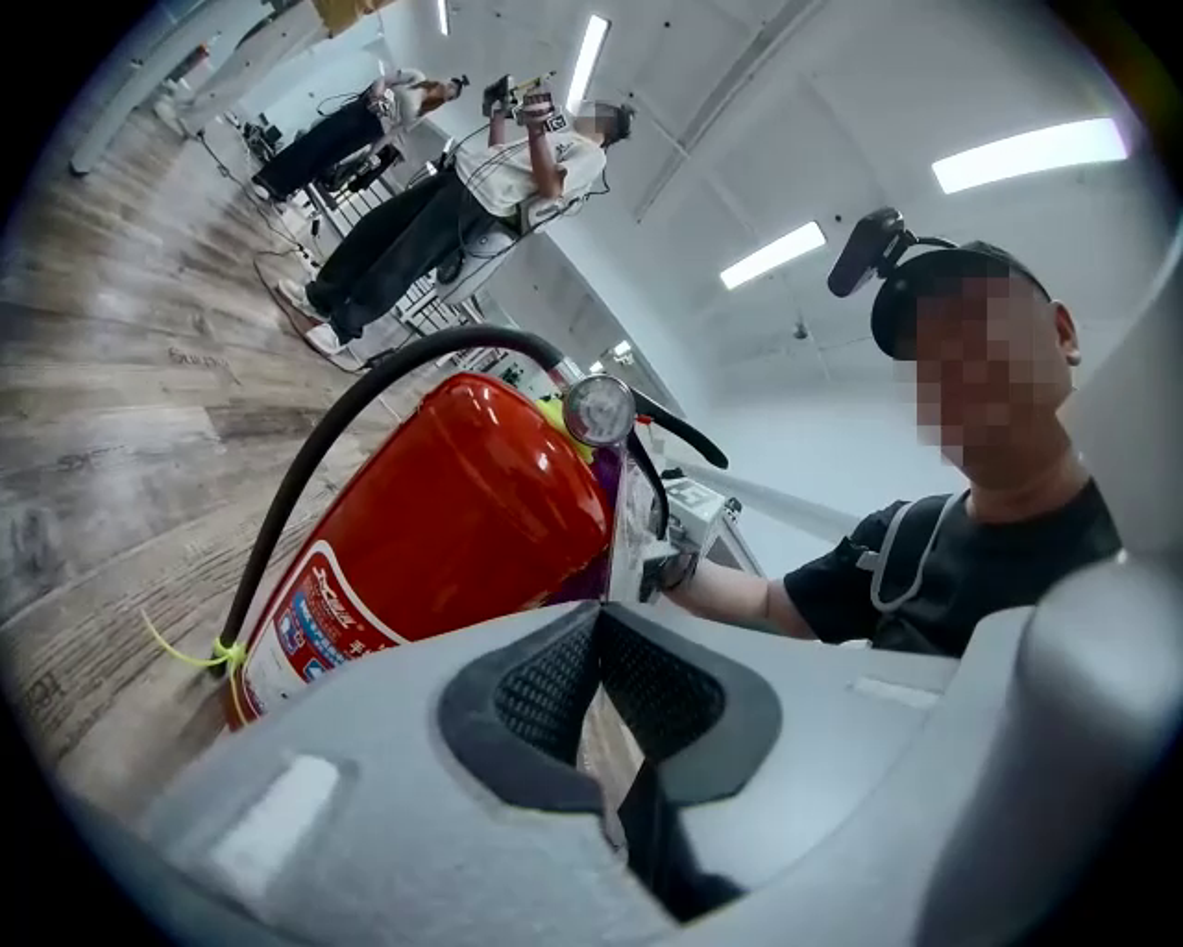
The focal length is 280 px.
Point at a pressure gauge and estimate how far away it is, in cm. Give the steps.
Location: (597, 407)
Edge pixels: (562, 410), (634, 410)
Apparent size = 634 - 562 = 72 px
Actual size ~ 3.6 cm
Distance from the camera = focal length * actual size / apparent size = 280 * 3.6 / 72 = 14.0 cm
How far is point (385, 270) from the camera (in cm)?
69.1
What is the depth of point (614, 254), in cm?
323.0
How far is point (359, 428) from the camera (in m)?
0.688
